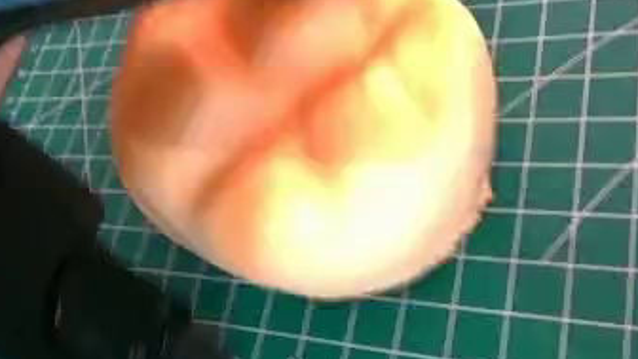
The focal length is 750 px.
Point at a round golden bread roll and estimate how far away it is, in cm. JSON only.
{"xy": [310, 128], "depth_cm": 12.5}
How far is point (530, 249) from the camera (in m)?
0.13
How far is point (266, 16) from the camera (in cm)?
13.2
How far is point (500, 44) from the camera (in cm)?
15.7
